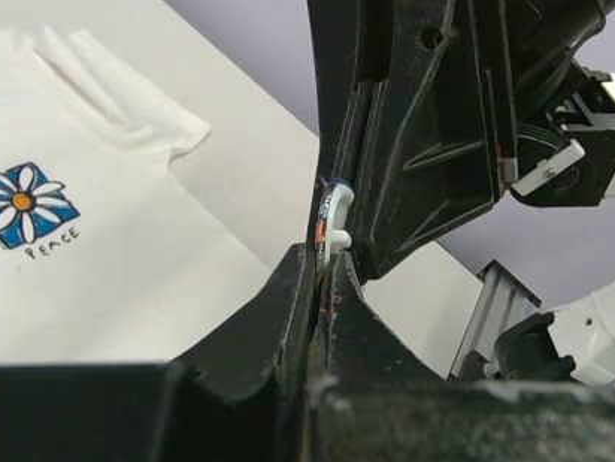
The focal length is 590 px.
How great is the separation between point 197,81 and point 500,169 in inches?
24.05

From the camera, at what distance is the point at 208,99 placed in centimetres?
74.5

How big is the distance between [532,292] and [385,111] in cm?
75.4

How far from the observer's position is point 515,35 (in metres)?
0.257

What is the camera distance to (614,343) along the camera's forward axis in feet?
1.570

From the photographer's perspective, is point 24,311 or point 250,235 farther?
point 250,235

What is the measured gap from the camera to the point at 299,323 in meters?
0.096

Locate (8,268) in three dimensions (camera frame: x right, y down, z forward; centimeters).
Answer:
(-22.6, 2.8, 45.7)

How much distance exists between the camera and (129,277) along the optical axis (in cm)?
50.9

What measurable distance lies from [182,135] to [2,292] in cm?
28.1

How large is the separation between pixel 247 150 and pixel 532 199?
45.4 cm

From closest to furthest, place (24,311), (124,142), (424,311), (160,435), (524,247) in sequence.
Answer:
(160,435) → (24,311) → (124,142) → (424,311) → (524,247)

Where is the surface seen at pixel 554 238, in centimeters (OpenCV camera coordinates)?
(34.4, 1.0, 79.9)

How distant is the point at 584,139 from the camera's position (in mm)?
293

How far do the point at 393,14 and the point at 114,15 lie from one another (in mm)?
662

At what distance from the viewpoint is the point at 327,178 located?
169 mm

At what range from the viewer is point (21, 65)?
1.981ft

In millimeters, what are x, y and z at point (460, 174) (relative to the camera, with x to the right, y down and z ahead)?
(53, -20, 200)

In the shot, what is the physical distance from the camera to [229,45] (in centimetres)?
89.3

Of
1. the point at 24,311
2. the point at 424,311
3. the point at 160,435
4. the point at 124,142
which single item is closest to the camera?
the point at 160,435

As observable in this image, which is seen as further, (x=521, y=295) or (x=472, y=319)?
(x=521, y=295)

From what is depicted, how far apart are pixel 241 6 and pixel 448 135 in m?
0.740

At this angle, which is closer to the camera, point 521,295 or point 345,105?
point 345,105
